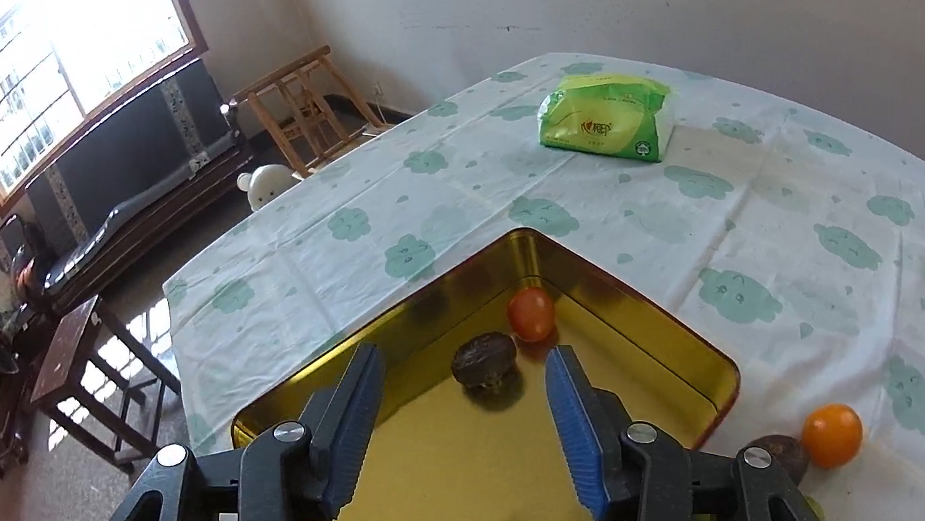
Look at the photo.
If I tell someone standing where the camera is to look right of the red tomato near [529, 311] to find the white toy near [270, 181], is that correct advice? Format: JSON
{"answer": "no"}
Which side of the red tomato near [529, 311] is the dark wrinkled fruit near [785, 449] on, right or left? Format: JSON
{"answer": "right"}
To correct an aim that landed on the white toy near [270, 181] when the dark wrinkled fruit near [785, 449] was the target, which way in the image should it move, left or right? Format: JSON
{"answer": "right"}
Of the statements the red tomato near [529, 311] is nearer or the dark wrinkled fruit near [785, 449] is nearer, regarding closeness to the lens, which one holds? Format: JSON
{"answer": "the dark wrinkled fruit is nearer"}
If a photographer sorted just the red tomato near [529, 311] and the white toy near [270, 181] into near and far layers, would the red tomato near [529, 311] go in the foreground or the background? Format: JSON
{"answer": "the foreground"}
